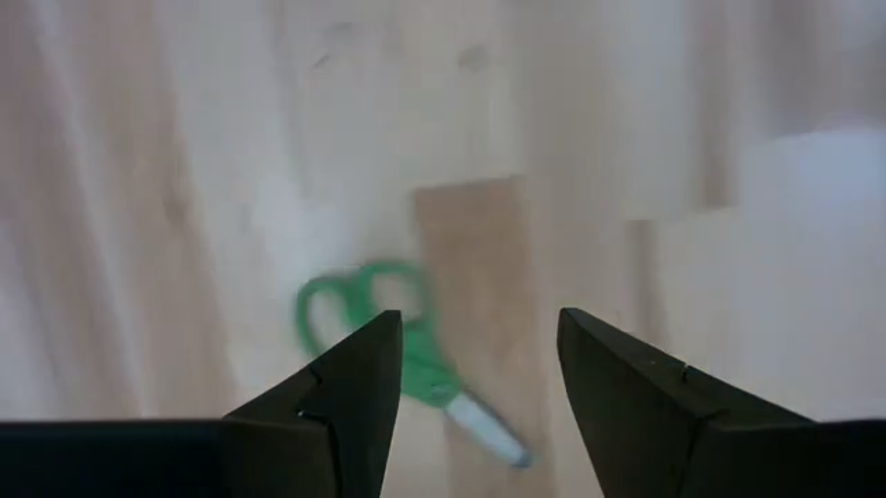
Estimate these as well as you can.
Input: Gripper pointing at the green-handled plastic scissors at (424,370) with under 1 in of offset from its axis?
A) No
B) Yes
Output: A
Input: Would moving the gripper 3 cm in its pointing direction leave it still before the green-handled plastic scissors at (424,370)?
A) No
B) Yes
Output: B
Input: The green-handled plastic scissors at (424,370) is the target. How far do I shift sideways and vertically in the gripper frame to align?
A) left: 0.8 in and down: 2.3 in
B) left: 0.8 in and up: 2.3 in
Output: A
